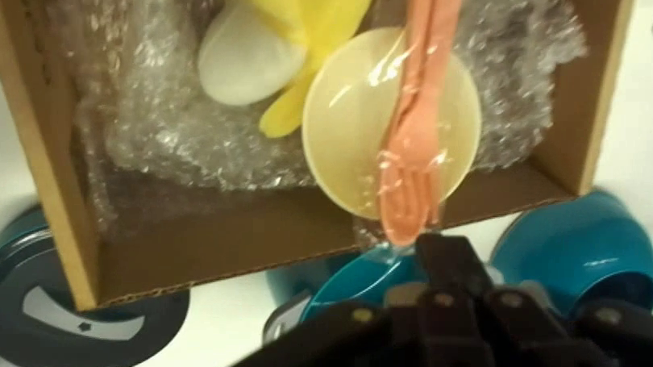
what's the gap in depth from the surface at (x=578, y=19) to the dark pan at (x=78, y=352)
Around 6.1 cm, I think.
How far is the surface at (x=625, y=197) from where the picture was taken?
Approximately 46.9 cm.
Which is farther out, the surface at (x=248, y=291) or the surface at (x=97, y=345)?
The surface at (x=248, y=291) lies farther out.
What's the depth to the surface at (x=628, y=231)?
Close to 42.1 cm.
Determine whether the surface at (x=126, y=203) is positioned at a distance of less than 40 cm from the camera. (yes/no)
Yes
Distance of the surface at (x=264, y=254) from the lens?
The camera is 28.9 cm from the surface at (x=264, y=254).
Distance of the surface at (x=578, y=19) relative to the dark pan at (x=78, y=352)?
Straight line: 32.6 cm.
